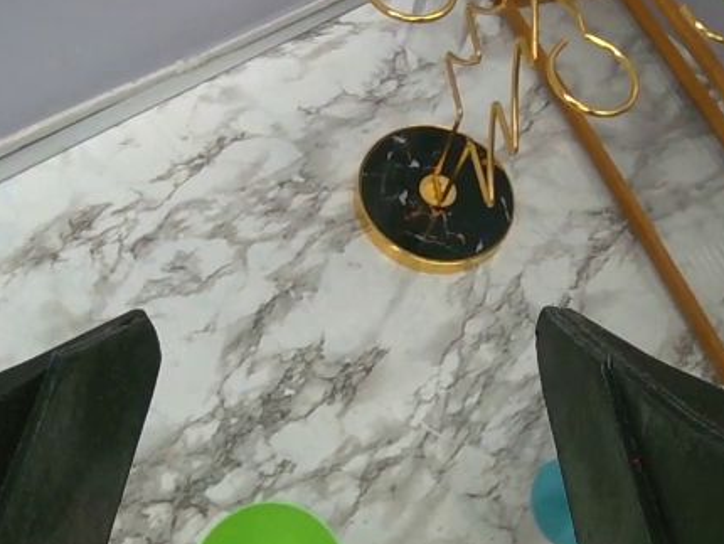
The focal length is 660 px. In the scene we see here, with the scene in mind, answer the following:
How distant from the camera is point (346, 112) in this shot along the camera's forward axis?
67.4 centimetres

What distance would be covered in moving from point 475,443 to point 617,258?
9.55 inches

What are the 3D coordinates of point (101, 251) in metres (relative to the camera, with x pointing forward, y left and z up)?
(0.573, 0.224, 0.018)

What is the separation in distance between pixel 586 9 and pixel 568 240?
1.087 ft

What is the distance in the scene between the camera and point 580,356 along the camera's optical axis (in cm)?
12.0

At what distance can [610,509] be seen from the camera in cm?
10.7

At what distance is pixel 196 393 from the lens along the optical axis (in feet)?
1.756

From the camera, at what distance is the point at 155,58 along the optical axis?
0.654m

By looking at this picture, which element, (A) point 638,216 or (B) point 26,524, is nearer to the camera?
(B) point 26,524

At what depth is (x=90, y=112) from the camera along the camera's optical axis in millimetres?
632

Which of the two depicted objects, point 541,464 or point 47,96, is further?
point 47,96

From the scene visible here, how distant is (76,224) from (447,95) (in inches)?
15.46

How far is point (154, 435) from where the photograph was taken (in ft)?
1.699

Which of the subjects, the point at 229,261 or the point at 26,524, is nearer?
the point at 26,524

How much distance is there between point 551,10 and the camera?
0.783m

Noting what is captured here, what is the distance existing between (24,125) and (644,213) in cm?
59.9

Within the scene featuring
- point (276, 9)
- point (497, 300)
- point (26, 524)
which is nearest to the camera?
point (26, 524)

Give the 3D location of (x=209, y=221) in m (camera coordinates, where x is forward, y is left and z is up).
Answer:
(0.600, 0.138, 0.046)

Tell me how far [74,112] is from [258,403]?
33.2 centimetres

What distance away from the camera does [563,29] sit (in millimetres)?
773

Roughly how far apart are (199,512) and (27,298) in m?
0.224

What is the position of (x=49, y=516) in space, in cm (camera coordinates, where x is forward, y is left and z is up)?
(10.2, 4.7, -3.7)

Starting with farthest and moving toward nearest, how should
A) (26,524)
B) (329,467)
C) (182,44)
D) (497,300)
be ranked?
(182,44) > (497,300) > (329,467) > (26,524)
